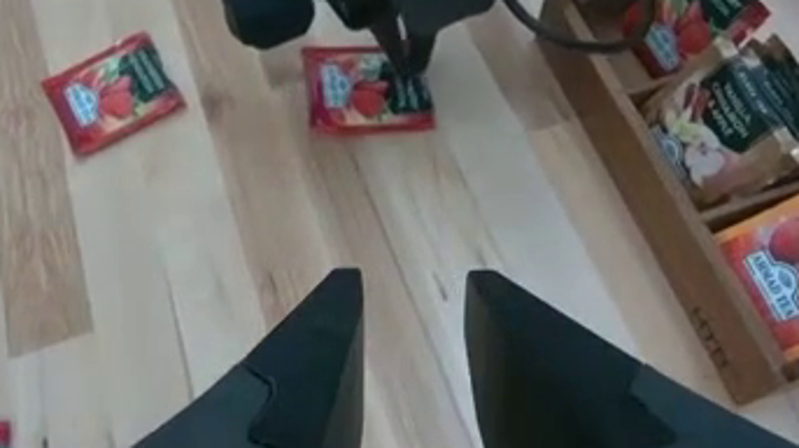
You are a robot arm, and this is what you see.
Operator: Work out how far the red square strawberry tea sachet seen at (369, 101) is from the camera's viewpoint. In centimeters, please. Roughly is fine.
Robot: around 46 cm
Operator: Looking at the red square strawberry tea sachet seen at (369, 101), how wide is it (centimeters)? Roughly is fine.
Robot: around 7 cm
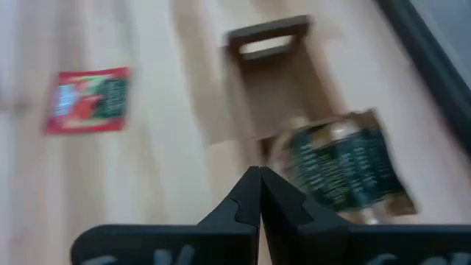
Operator: Work out how far the red square strawberry tea sachet seen at (89, 95) is from the camera's viewpoint. In centimeters, please. Roughly is fine.
Robot: around 23 cm
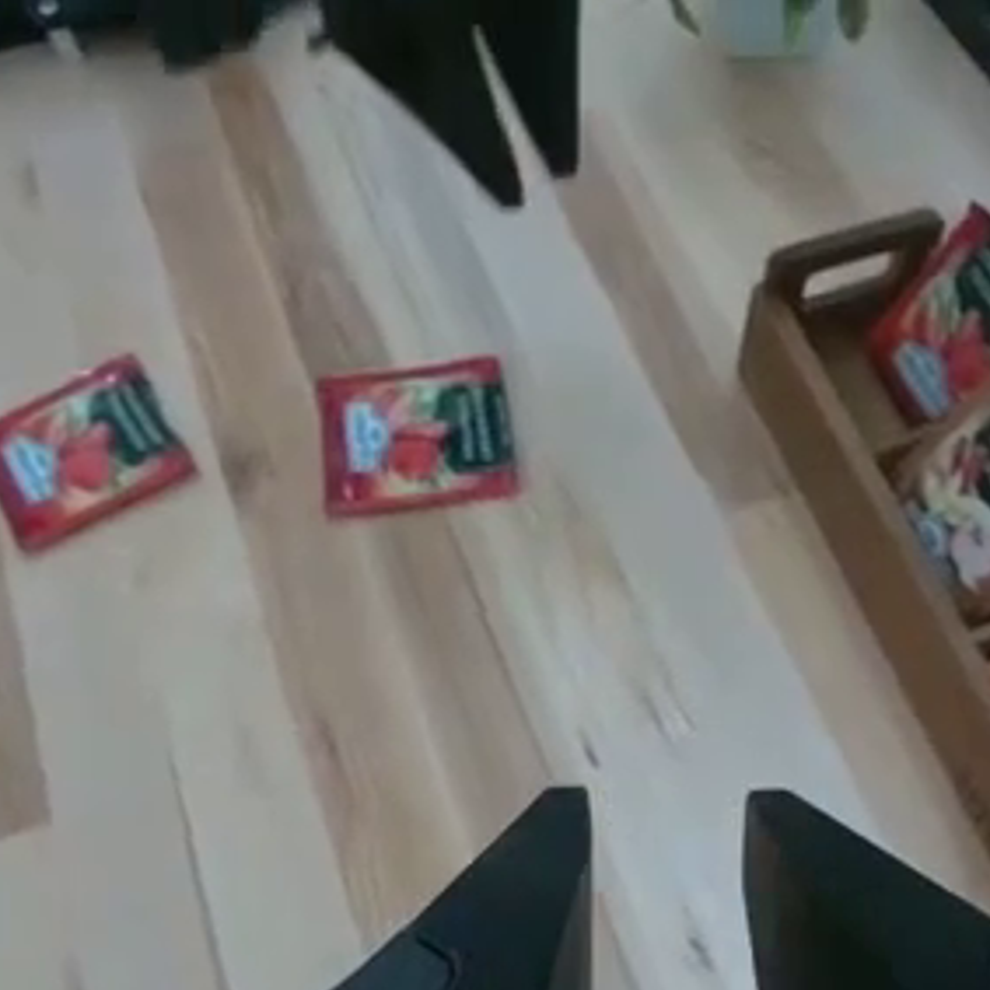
Operator: Work out how far the red square strawberry tea sachet seen at (421, 449) is from the camera's viewpoint. In centimeters, please. Roughly is fine.
Robot: around 45 cm
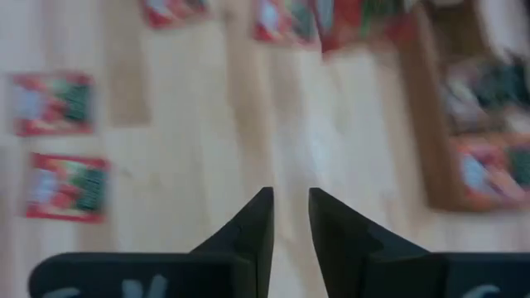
Operator: Work out how far the red square strawberry tea sachet seen at (67, 189) is from the camera's viewpoint. In centimeters, please. Roughly is fine.
Robot: around 27 cm
